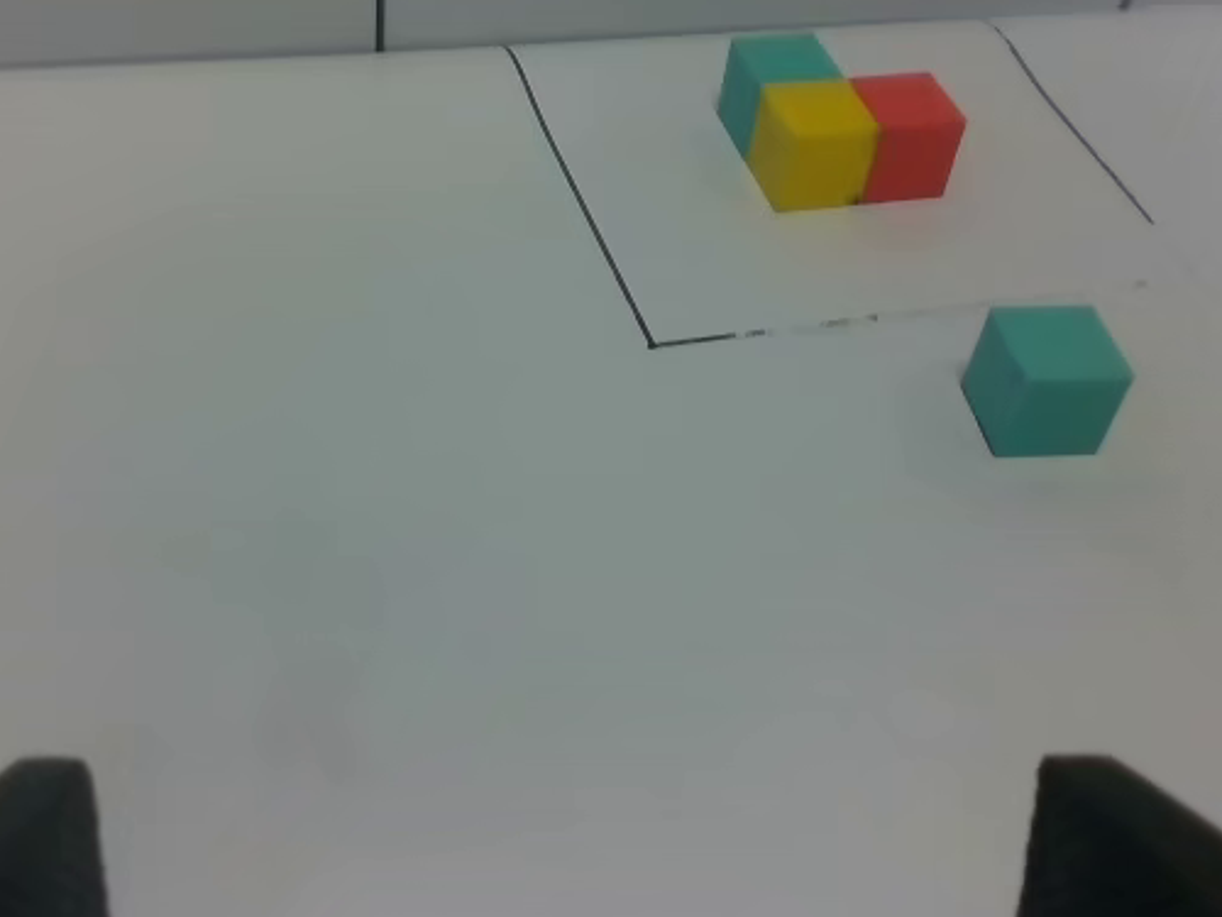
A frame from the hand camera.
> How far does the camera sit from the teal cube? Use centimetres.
It's 49.9 centimetres away.
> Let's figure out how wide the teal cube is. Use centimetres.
Looks like 5.8 centimetres.
